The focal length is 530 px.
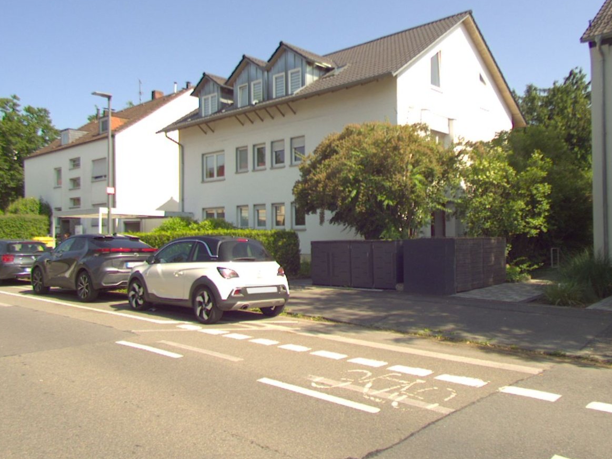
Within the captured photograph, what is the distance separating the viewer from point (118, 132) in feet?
111

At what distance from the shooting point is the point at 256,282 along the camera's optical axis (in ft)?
30.1

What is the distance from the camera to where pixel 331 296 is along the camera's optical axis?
33.7 ft

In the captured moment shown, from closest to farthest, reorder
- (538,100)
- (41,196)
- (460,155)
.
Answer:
(460,155) → (538,100) → (41,196)

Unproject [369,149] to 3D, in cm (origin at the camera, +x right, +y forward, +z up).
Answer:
(160, 1301, 193)

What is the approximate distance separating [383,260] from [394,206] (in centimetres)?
173

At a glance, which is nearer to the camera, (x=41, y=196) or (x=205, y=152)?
(x=205, y=152)

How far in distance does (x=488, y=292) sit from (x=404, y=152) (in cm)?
389

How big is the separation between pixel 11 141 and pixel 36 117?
415 centimetres

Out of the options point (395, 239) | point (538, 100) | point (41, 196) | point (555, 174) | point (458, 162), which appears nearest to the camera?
point (395, 239)

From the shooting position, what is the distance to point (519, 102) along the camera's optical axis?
26423 mm

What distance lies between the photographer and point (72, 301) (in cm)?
1048

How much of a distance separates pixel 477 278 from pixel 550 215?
3.52m

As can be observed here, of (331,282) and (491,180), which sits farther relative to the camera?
(491,180)

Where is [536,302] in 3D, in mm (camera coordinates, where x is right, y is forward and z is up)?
(4030, 9038, -1245)

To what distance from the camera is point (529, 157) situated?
17.0m

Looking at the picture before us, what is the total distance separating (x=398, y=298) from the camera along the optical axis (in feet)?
32.8

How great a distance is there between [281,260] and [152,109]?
94.5 ft

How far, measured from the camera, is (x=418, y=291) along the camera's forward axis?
1055 centimetres

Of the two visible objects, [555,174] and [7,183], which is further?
[7,183]

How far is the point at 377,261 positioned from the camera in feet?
40.9

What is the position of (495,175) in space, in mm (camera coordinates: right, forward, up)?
(5428, 14785, 1497)

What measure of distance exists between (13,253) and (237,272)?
35.0 feet
